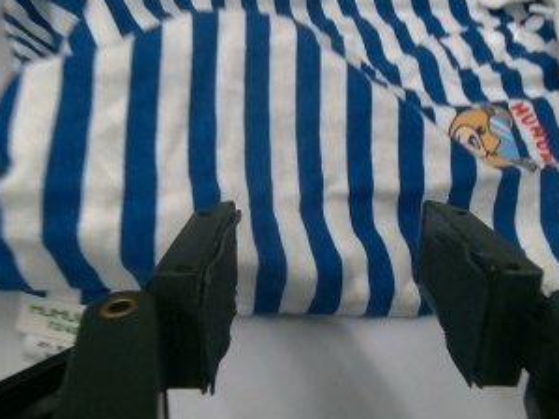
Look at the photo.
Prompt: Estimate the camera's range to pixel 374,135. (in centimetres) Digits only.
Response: 15.5

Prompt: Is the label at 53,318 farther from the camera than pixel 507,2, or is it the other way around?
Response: pixel 507,2

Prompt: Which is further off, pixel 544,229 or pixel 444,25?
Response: pixel 444,25

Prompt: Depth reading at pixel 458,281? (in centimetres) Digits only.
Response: 7.8

